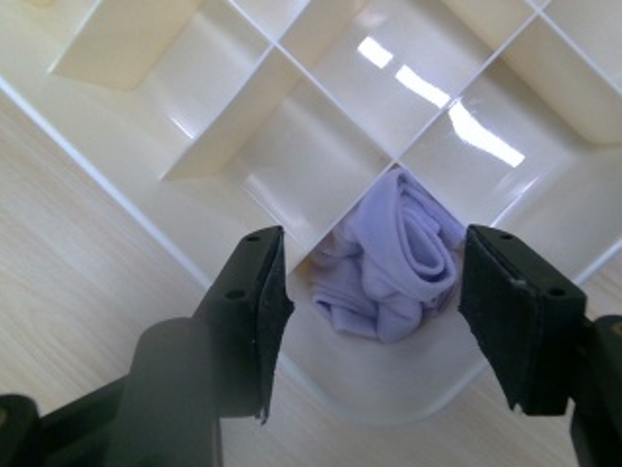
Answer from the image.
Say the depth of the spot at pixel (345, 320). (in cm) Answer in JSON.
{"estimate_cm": 16.9}
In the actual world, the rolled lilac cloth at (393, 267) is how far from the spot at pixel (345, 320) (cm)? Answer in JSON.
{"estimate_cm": 4.1}
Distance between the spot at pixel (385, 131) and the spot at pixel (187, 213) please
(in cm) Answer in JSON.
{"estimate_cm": 9.1}
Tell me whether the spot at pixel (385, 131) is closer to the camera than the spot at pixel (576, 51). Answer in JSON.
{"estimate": false}
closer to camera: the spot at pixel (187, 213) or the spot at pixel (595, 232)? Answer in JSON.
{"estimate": "spot at pixel (595, 232)"}
